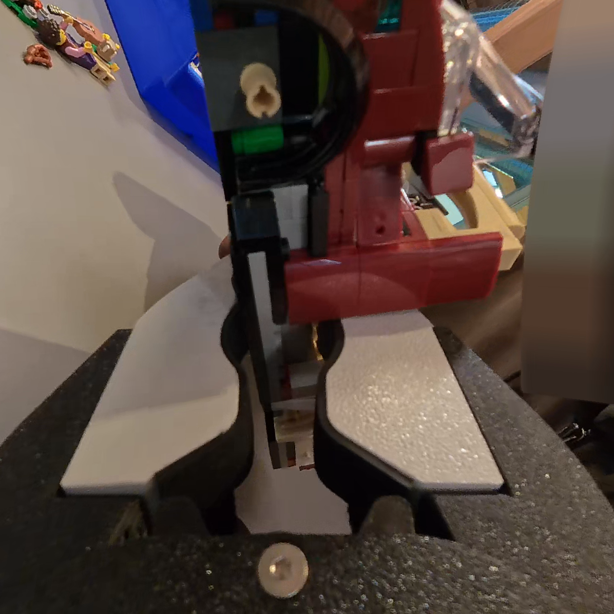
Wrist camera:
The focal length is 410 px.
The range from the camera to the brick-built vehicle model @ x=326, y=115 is 0.073 m.
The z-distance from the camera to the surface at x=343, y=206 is 0.083 m.
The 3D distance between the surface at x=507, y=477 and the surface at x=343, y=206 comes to 0.055 m.
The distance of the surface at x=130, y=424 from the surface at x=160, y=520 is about 0.019 m.
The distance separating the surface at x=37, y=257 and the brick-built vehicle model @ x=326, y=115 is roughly 0.139 m.
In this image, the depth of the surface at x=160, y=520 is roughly 0.058 m.
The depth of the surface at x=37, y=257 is 0.157 m.
